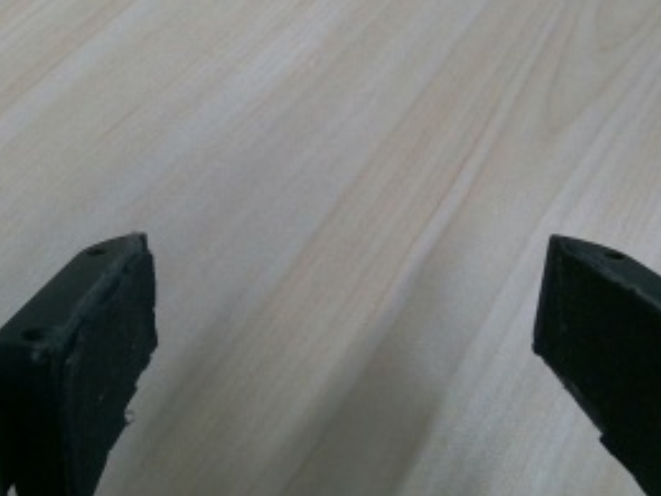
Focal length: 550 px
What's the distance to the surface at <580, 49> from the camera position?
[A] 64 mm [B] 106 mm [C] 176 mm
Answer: C
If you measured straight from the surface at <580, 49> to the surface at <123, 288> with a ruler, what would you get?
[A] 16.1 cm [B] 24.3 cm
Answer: A
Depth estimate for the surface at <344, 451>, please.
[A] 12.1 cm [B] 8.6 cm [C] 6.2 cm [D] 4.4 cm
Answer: A
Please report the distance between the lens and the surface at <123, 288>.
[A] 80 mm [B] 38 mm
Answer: A
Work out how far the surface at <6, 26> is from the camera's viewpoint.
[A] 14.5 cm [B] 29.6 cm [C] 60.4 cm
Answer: A
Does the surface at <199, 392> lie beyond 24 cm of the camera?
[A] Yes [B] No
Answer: B
